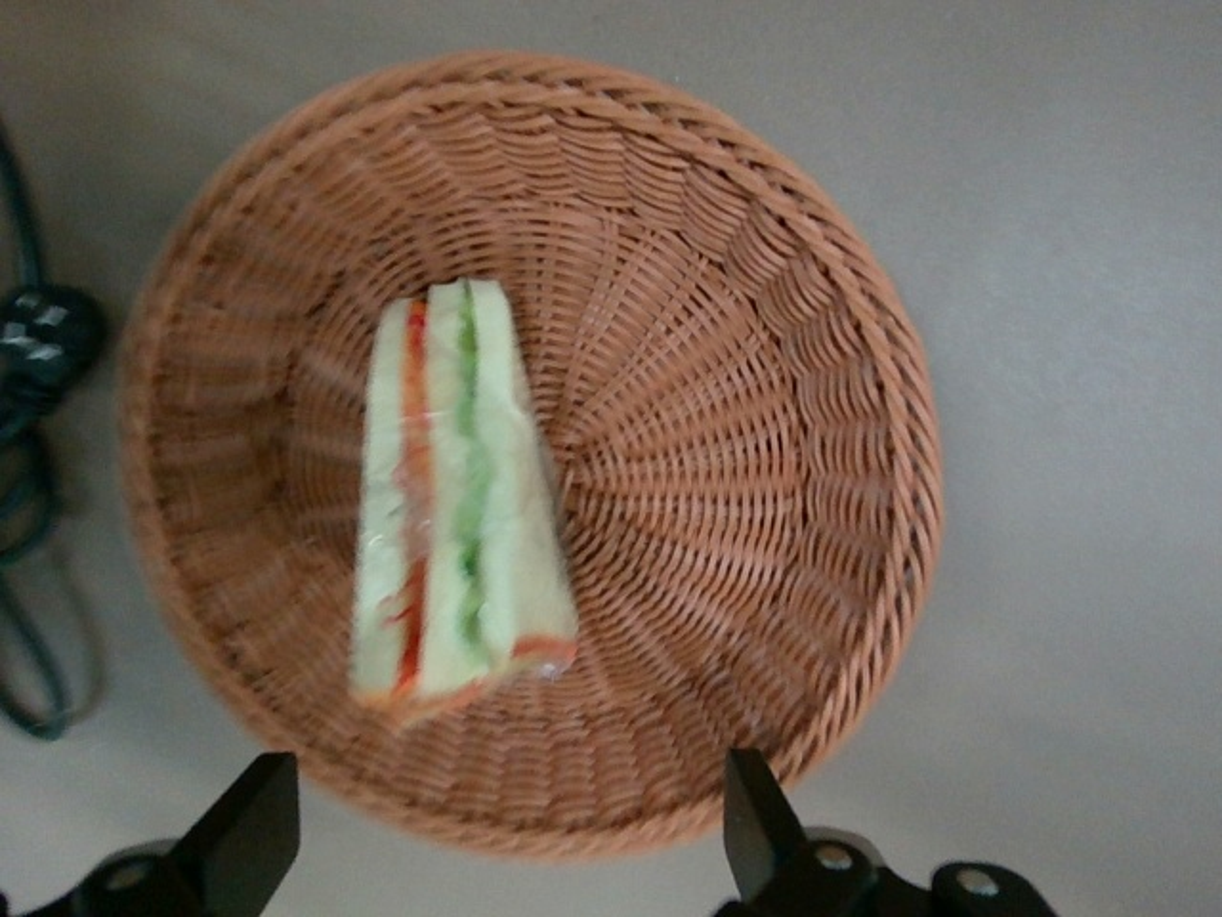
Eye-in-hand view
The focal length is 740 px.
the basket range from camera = 0.278 m.
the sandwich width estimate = 0.061 m.
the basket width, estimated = 0.286 m.
